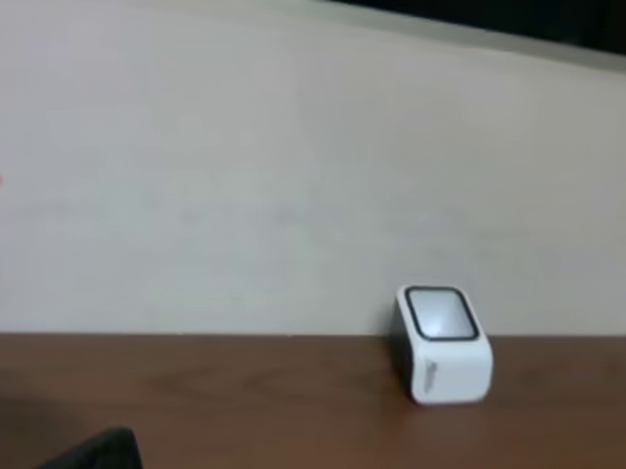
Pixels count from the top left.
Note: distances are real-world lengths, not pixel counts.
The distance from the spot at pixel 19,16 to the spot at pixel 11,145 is 11.6 centimetres.
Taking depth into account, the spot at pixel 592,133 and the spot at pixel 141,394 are 57.9 centimetres apart.
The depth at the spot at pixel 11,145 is 58.1 centimetres.
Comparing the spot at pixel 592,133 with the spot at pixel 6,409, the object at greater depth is the spot at pixel 592,133.
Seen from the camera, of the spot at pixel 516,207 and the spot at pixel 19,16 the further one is the spot at pixel 516,207.
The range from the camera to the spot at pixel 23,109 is 57.4 centimetres.
